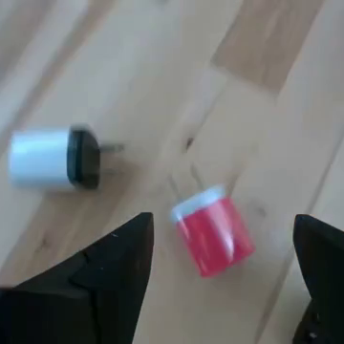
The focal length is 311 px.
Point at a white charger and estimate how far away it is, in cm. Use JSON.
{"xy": [53, 158], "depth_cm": 14.5}
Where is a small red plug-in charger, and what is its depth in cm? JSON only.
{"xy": [212, 234], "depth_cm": 13.6}
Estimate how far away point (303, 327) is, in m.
0.150
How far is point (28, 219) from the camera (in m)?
0.165
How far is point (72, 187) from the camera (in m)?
0.151
